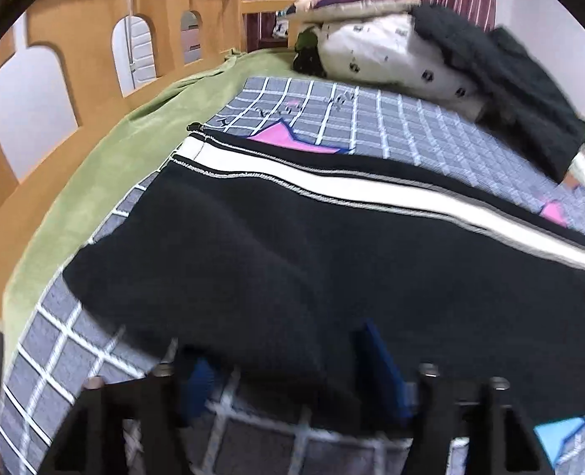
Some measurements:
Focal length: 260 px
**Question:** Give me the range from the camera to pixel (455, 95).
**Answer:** 16.8 inches

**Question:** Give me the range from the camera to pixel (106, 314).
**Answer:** 4.5 inches

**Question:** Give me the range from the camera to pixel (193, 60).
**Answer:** 22.9 inches

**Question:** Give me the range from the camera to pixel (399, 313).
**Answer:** 5.7 inches

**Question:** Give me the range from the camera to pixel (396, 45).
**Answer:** 15.8 inches

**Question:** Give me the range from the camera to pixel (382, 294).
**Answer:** 6.1 inches

